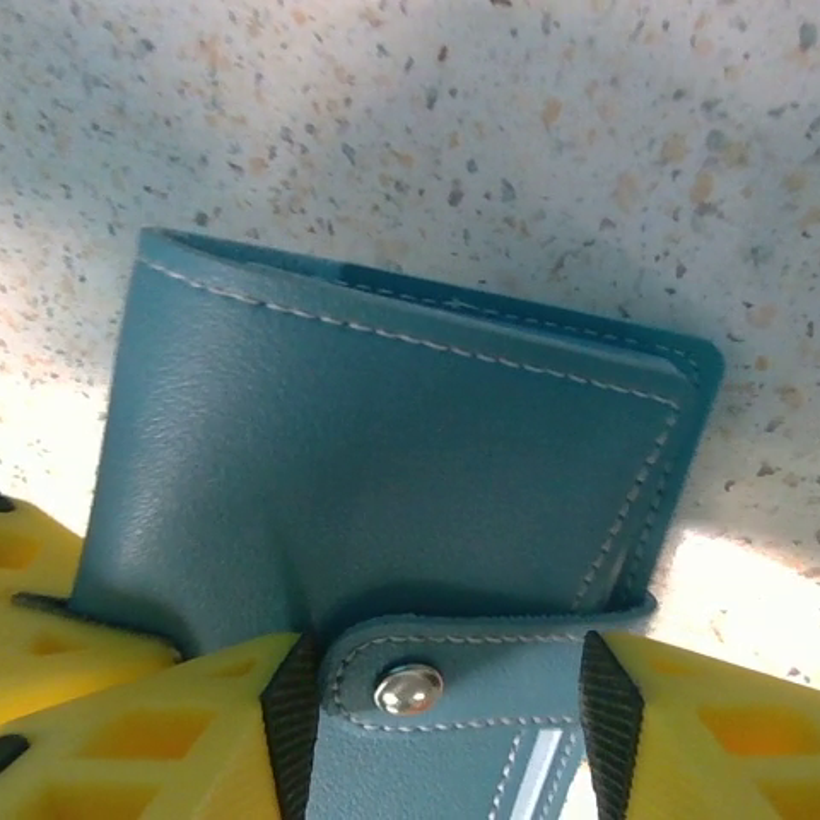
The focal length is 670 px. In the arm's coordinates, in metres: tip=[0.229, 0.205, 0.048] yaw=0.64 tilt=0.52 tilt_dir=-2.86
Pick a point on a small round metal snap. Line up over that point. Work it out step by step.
Small round metal snap: at (407, 691)
Where the gripper would land: (449, 665)
Gap right in the picture ≈ -0.005 m
Gap up in the picture ≈ -0.003 m
Picture right, in the arm's axes = (cos(yaw), sin(yaw)) = (cos(0.64), sin(0.64)) = (0.802, 0.597)
Picture up, in the arm's axes = (-sin(yaw), cos(yaw)) = (-0.597, 0.802)
Move = gap right * picture right + gap up * picture up = -0.005 * (0.802, 0.597) + (-0.003) * (-0.597, 0.802) = (-0.002, -0.005) m
Target = tip + move = (0.229, 0.205) + (-0.002, -0.005) = (0.227, 0.200) m
Distance to move = sqrt((-0.002)^2 + (-0.005)^2) = 0.005 m
Already lined up (within 0.02 m)? 0.005 < 0.02, so yes
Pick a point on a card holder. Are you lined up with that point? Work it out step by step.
Card holder: at (404, 445)
Where the gripper would land: (449, 665)
Gap right in the picture ≈ -0.004 m
Gap up in the picture ≈ 0.033 m
Picture right, in the arm's axes = (cos(yaw), sin(yaw)) = (cos(0.64), sin(0.64)) = (0.802, 0.597)
Picture up, in the arm's axes = (-sin(yaw), cos(yaw)) = (-0.597, 0.802)
Move = gap right * picture right + gap up * picture up = -0.004 * (0.802, 0.597) + 0.033 * (-0.597, 0.802) = (-0.023, 0.024) m
Target = tip + move = (0.229, 0.205) + (-0.023, 0.024) = (0.206, 0.229) m
Distance to move = sqrt((-0.023)^2 + 0.024^2) = 0.033 m
Lined up (within 0.02 m)? 0.033 >= 0.02, so no
